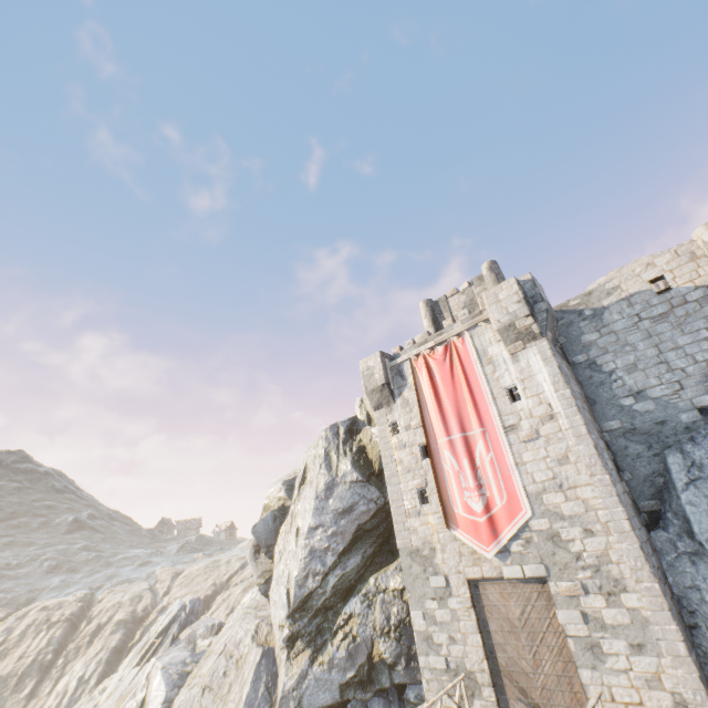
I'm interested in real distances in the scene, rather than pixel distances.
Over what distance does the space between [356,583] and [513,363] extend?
44.6ft

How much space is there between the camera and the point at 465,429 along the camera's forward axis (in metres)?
15.1

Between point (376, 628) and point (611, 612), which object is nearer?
point (611, 612)

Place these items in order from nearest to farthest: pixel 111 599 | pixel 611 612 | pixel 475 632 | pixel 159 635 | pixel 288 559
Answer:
pixel 611 612 → pixel 475 632 → pixel 288 559 → pixel 159 635 → pixel 111 599

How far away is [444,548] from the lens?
47.8 feet

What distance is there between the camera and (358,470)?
2020 centimetres

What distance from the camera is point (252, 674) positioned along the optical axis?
20.2m

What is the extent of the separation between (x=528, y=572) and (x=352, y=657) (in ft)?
32.7

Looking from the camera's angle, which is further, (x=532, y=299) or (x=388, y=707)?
(x=388, y=707)

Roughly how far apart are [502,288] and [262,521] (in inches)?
927

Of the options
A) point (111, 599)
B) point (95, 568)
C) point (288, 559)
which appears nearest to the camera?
point (288, 559)

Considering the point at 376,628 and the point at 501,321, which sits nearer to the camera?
the point at 501,321

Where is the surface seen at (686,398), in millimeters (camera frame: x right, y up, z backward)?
(12090, -1629, -12875)

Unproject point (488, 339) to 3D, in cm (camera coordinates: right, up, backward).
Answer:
(588, 65, -1549)

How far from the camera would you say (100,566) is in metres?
65.3

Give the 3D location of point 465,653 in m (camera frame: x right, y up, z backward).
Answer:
(4.11, -11.06, -13.09)

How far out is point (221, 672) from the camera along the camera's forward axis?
2245cm

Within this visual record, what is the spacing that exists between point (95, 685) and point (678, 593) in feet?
157

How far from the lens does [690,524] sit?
1109 cm

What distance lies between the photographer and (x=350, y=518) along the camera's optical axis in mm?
19125

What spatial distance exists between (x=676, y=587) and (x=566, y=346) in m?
9.12

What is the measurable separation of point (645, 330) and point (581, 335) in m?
2.21

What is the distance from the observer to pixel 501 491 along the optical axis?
13453mm
